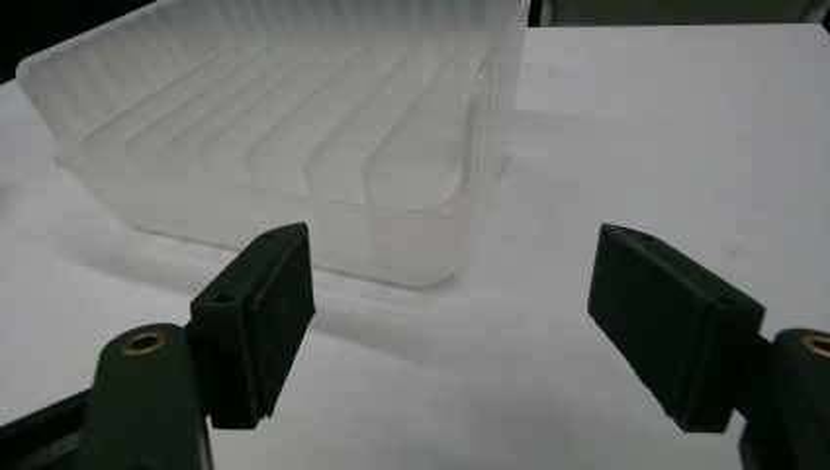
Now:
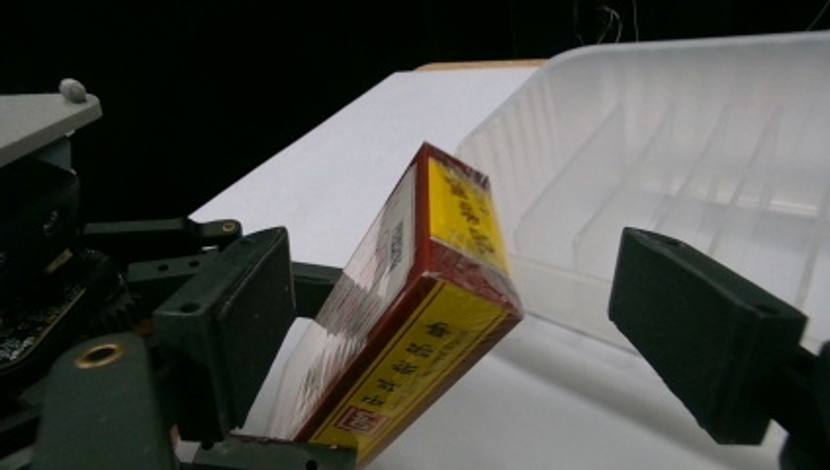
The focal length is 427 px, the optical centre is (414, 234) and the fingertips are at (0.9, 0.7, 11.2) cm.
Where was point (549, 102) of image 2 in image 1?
[165, 32]
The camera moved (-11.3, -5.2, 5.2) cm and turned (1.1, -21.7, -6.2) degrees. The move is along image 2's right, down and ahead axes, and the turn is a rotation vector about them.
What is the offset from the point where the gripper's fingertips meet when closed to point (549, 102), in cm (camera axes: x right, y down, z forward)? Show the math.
Match in image 1: (165, 32)
Lens distortion: small
Corrected for the turn = (165, 32) rotated by (-1.1, 21.7, 6.2) degrees = (370, 51)
Shift in x = 370 − 549 = -179 px
Pixels from centre = 370 − 414 = -44 px
Depth = (focal length × move right − pixels from centre × move ahead) ÷ shift = (427 × (-11.3) − (-44) × 5.2) ÷ (-179) = (-4825.1 − (-228.8)) ÷ (-179) = -4596.3 ÷ (-179) = 25.7 cm
Right of the camera = (x − centre x) × depth ÷ focal length = (549 − 414) × 25.7 ÷ 427 = 8.1 cm
Down from the camera = (y − centre y) × depth ÷ focal length = (102 − 234) × 25.7 ÷ 427 = -7.9 cm
Offset = (right, down, depth) − fingertips = (8.1, -7.9, 25.7) − (0.9, 0.7, 11.2) = (7.2, -8.6, 14.5) cm
Between the fingers? no
